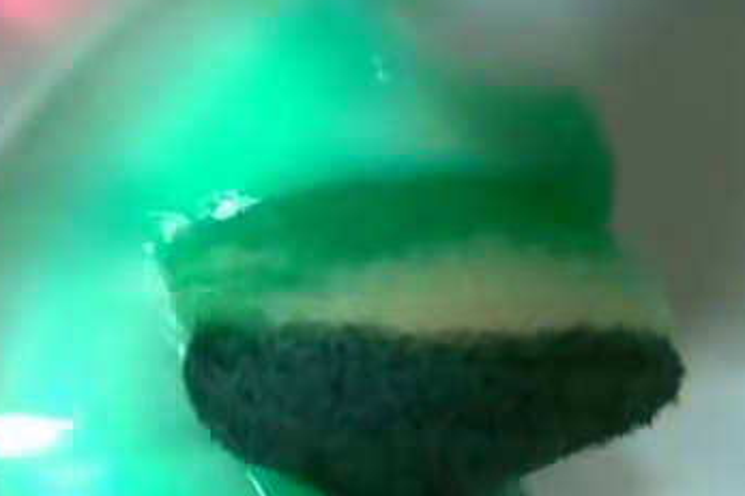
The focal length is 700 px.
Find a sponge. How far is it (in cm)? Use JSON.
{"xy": [424, 316], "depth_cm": 8.4}
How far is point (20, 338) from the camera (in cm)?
8.2
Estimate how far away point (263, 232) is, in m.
0.084
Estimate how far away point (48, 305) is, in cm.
8.2
